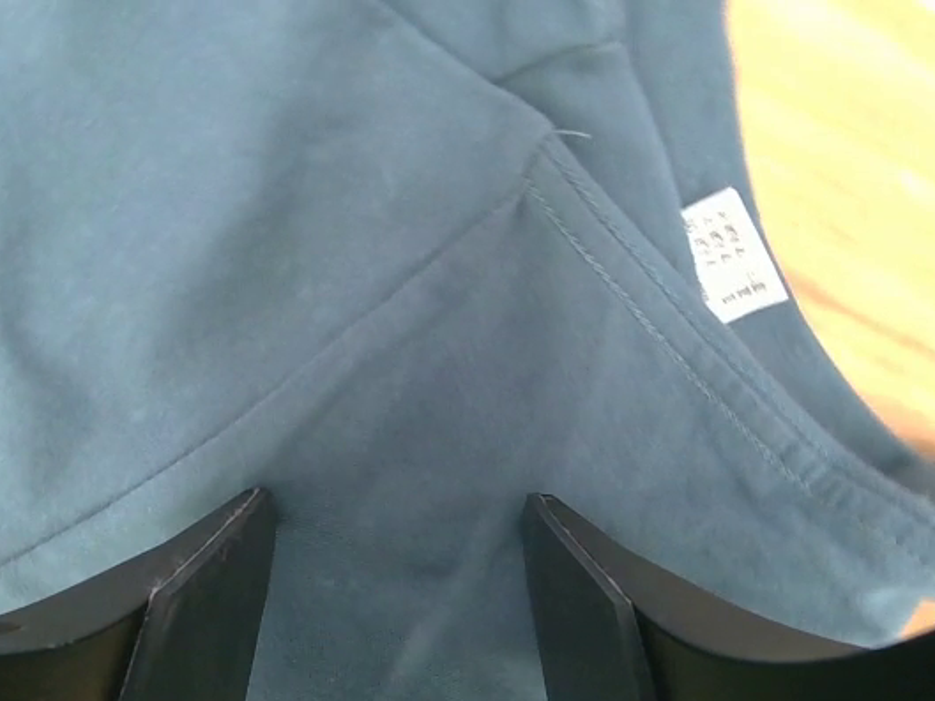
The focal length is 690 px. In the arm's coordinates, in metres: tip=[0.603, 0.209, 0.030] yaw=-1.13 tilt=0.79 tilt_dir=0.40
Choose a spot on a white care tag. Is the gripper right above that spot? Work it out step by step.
White care tag: at (743, 283)
Where the gripper would land: (392, 504)
Error right in the picture ≈ 0.075 m
Error up in the picture ≈ 0.050 m
Picture right, in the arm's axes = (cos(yaw), sin(yaw)) = (cos(-1.13), sin(-1.13)) = (0.427, -0.904)
Picture up, in the arm's axes = (-sin(yaw), cos(yaw)) = (0.904, 0.427)
Move = error right × picture right + error up × picture up = 0.075 × (0.427, -0.904) + 0.050 × (0.904, 0.427) = (0.077, -0.046) m
New position = tip + move = (0.603, 0.209) + (0.077, -0.046) = (0.680, 0.163) m
Distance to move = √(0.077² + (-0.046)²) = 0.090 m
Lined up (within 0.02 m)? 0.090 ≥ 0.02, so no
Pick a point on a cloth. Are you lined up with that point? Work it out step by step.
Cloth: at (177, 255)
Where the gripper would land: (392, 504)
Error right in the picture ≈ -0.046 m
Error up in the picture ≈ 0.053 m
Picture right, in the arm's axes = (cos(yaw), sin(yaw)) = (cos(-1.13), sin(-1.13)) = (0.427, -0.904)
Picture up, in the arm's axes = (-sin(yaw), cos(yaw)) = (0.904, 0.427)
Move = error right × picture right + error up × picture up = -0.046 × (0.427, -0.904) + 0.053 × (0.904, 0.427) = (0.028, 0.064) m
New position = tip + move = (0.603, 0.209) + (0.028, 0.064) = (0.631, 0.273) m
Distance to move = √(0.028² + 0.064²) = 0.070 m
Lined up (within 0.02 m)? 0.070 ≥ 0.02, so no
